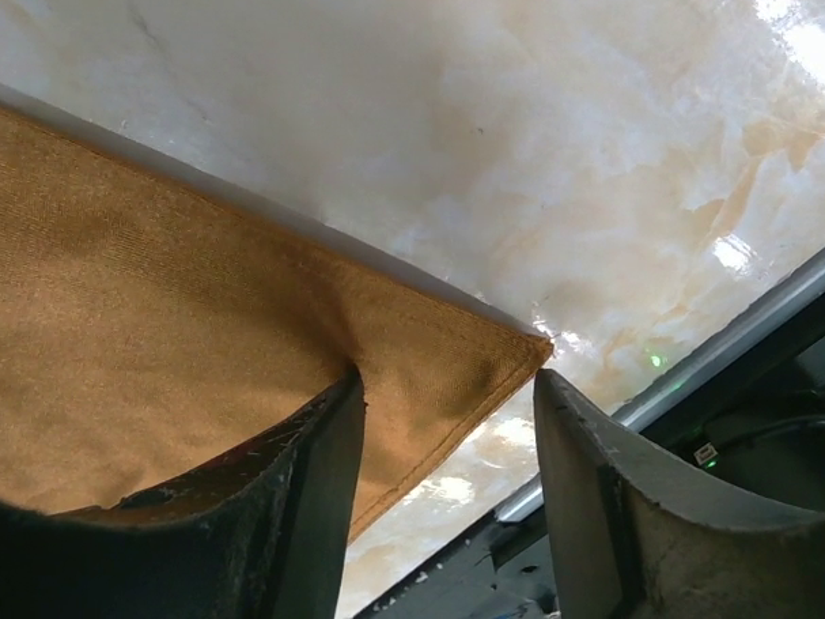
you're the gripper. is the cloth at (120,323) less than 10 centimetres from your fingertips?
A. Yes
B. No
A
